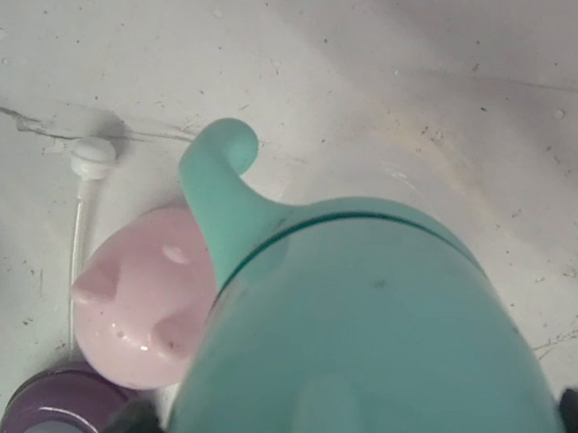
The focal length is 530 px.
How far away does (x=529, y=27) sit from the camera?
217 mm

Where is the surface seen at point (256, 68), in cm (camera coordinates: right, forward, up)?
(-1.4, 24.2, 6.4)

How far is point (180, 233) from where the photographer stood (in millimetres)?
236

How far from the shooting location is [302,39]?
0.774 feet

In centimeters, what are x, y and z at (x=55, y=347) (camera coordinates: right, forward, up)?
(-10.9, 28.6, -5.5)

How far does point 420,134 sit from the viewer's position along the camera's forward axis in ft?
0.770

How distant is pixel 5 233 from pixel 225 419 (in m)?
0.233

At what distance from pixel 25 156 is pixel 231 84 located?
105 millimetres

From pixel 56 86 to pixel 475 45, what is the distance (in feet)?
0.640

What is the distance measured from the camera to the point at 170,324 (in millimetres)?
219

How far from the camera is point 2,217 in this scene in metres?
0.279

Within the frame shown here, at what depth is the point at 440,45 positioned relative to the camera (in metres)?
0.225

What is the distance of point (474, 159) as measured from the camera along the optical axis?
0.763 feet

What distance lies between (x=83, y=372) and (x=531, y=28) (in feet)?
0.814

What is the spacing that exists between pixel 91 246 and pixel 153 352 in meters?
0.078

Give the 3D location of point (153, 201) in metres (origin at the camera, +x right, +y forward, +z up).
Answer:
(-0.062, 0.264, 0.009)

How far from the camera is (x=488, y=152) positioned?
0.757 feet

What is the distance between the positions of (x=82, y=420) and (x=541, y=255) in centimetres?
21.3
